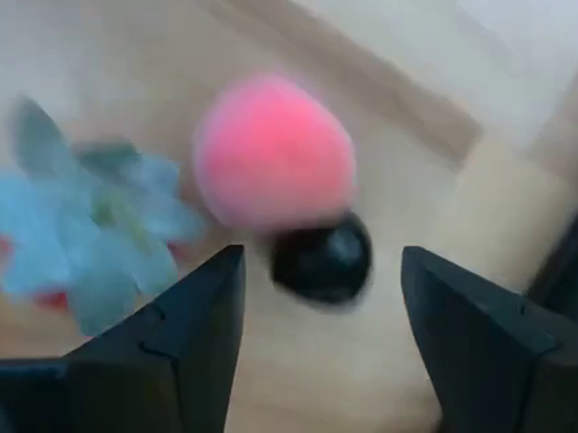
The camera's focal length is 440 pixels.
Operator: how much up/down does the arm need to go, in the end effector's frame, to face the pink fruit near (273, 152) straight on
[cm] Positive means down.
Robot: -3.1
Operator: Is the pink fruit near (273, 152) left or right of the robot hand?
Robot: left
